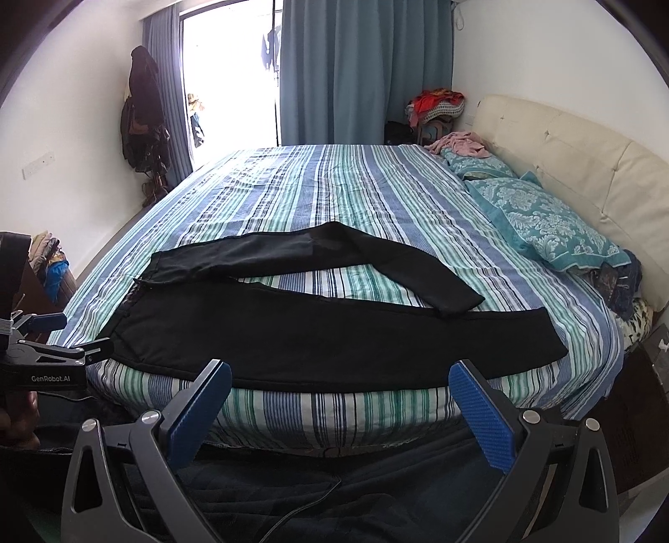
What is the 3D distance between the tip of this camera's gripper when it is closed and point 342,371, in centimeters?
24.2

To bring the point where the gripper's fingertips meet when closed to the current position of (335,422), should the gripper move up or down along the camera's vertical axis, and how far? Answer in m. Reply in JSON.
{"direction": "down", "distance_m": 0.149}

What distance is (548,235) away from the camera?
54.5 cm

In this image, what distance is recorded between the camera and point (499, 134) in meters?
1.101

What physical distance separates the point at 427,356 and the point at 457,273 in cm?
27.2

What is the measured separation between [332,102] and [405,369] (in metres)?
2.541

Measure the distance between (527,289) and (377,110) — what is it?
87.07 inches

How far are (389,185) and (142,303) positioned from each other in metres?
0.976

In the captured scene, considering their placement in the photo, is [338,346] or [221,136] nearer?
[338,346]

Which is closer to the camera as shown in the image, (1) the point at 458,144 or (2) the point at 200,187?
(2) the point at 200,187

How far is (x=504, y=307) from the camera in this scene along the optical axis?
0.458 metres

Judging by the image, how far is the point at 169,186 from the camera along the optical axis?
2222 millimetres

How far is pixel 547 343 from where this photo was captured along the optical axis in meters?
0.366

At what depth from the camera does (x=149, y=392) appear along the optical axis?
30.9cm

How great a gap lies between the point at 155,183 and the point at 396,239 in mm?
2617

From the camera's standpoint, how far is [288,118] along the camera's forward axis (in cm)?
209.1

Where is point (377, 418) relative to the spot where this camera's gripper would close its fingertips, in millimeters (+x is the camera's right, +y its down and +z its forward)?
(52, 148, 197)

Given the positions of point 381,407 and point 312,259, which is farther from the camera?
point 312,259

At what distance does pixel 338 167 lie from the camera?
3.950ft

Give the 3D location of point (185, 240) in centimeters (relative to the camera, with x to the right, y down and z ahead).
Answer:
(-45.7, -14.0, 66.0)

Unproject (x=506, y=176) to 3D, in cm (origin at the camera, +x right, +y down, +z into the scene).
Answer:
(85.0, -56.6, 101.7)

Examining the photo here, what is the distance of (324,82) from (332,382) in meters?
2.565

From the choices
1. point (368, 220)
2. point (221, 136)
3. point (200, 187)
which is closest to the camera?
point (368, 220)

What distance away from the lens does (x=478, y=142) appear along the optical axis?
1.231 metres

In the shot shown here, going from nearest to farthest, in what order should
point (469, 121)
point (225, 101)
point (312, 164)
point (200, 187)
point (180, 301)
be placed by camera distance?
point (180, 301) < point (200, 187) < point (312, 164) < point (469, 121) < point (225, 101)

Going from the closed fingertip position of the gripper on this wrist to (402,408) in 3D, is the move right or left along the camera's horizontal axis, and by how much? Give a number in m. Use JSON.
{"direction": "right", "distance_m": 0.090}

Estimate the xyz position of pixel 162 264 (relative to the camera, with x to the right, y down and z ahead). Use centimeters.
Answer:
(-45.6, -6.0, 55.1)
